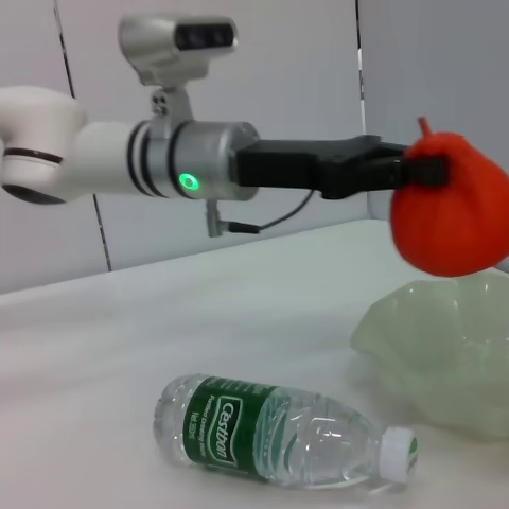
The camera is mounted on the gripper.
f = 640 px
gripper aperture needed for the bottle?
Approx. 0.062 meters
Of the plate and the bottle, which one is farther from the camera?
The plate
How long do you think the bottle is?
Approx. 0.177 meters
